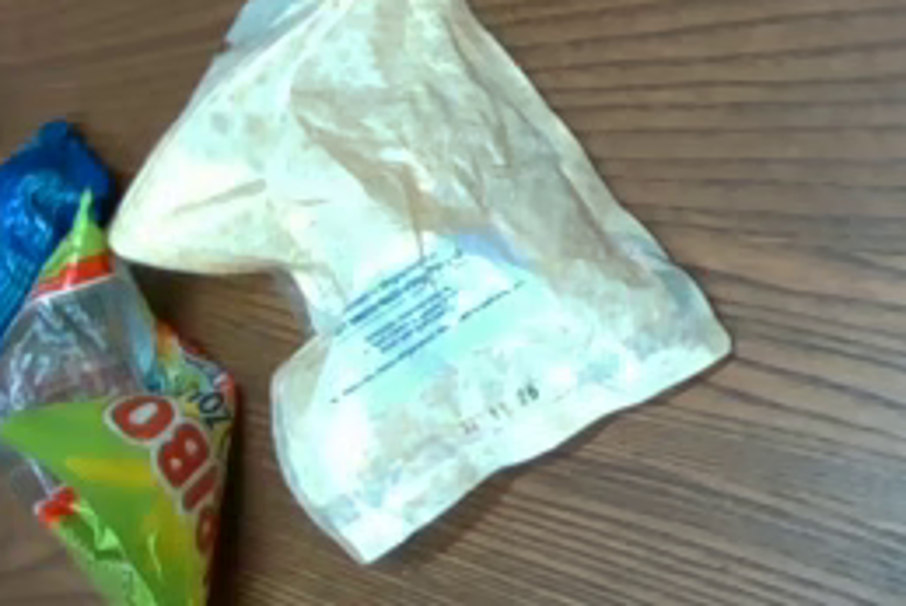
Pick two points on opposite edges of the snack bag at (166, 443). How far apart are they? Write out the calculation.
Physical size ≈ 7.8 cm
Edge pixels: (58, 532), (232, 391)
Size in the image = √((232 − 58)² + (532 − 391)²) = 224 px
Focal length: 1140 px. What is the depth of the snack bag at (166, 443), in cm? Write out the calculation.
Distance from the camera = focal length × physical size ÷ size in the image = 1140 × 7.8 ÷ 224 = 39.7 cm
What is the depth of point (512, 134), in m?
0.353
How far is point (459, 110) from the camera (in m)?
0.357
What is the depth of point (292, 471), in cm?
36.1
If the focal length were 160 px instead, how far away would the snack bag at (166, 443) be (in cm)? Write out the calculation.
Distance from the camera = focal length × physical size ÷ size in the image = 160 × 7.8 ÷ 224 = 5.6 cm
